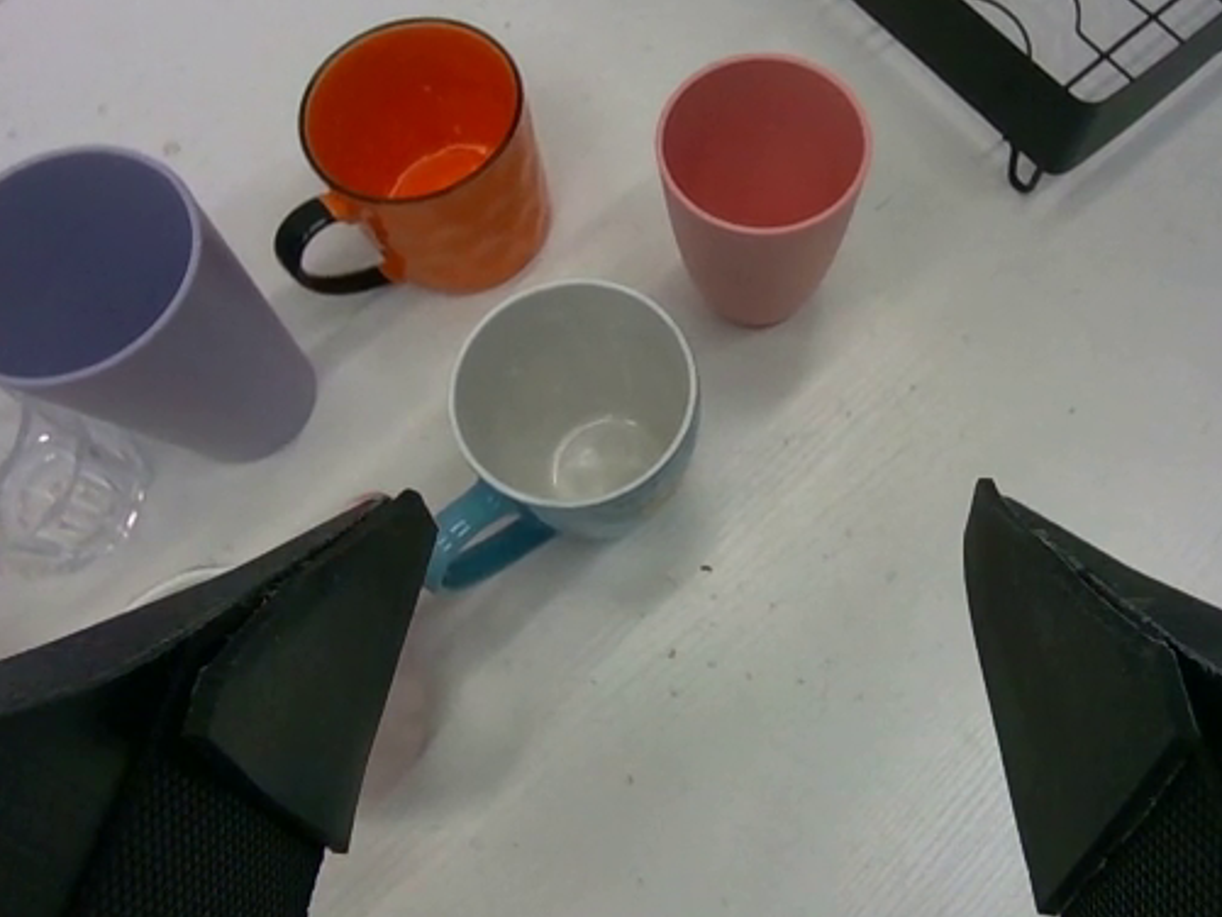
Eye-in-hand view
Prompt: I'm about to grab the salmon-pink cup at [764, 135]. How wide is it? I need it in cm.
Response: roughly 7.6cm

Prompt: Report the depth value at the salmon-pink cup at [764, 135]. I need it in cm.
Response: 38.9cm.

